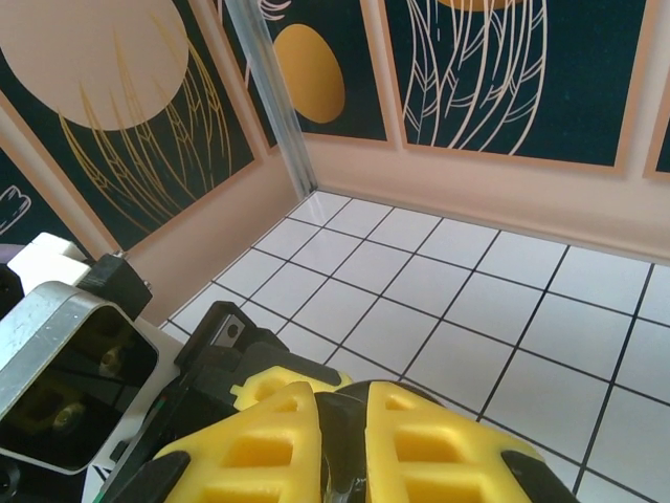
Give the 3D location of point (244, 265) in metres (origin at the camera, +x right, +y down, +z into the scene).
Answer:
(-0.165, 0.018, 0.759)

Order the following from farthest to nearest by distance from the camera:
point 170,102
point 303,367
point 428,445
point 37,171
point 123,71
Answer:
1. point 170,102
2. point 123,71
3. point 37,171
4. point 303,367
5. point 428,445

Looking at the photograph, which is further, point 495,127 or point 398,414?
point 495,127

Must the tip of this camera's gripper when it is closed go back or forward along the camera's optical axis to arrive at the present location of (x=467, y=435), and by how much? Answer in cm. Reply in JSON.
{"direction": "back", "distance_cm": 2.5}

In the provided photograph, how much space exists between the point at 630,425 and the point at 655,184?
294mm

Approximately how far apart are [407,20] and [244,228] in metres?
0.489

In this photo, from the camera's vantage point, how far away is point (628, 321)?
1.576 feet

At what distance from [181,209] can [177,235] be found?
0.157 ft

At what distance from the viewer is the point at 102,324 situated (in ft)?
0.377

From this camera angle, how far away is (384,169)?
2.567 feet

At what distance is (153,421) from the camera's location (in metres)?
0.153

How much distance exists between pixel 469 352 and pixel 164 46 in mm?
645

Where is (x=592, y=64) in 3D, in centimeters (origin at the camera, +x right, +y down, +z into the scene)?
(29.3, -21.8, 46.6)

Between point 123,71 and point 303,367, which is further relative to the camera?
point 123,71

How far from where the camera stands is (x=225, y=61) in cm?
73.6

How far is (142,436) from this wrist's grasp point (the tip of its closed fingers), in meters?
0.097

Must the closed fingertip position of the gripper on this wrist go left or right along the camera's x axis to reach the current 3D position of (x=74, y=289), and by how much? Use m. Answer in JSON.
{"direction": "left", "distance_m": 0.074}

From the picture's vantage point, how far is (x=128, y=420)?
0.149 meters

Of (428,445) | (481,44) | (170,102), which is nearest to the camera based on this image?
(428,445)

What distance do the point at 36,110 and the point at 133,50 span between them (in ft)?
0.544

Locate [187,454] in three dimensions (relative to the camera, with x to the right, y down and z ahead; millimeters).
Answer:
(-23, 31, 63)

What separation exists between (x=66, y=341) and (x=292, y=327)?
1.694ft

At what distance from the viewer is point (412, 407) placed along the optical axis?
0.078m

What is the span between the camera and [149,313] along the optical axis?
72.9cm

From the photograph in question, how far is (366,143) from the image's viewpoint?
769 mm

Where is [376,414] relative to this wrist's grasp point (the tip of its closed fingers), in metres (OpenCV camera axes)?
(0.006, -0.005, -0.018)

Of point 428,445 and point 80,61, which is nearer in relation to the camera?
point 428,445
